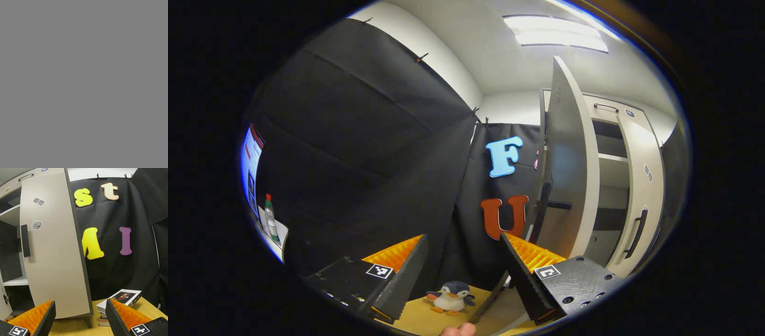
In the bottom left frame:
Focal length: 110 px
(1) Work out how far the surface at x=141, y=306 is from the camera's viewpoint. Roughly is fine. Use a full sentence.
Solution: From the look of it, the surface at x=141, y=306 is 52 cm from the camera.
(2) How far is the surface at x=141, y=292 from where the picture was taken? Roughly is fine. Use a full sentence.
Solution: From the viewpoint of this photo, the surface at x=141, y=292 is 53 cm away.
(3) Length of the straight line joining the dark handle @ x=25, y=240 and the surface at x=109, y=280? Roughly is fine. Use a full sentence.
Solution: A straight line from the dark handle @ x=25, y=240 to the surface at x=109, y=280 would be 84 cm long.
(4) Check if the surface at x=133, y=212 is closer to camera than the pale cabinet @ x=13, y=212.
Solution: nope
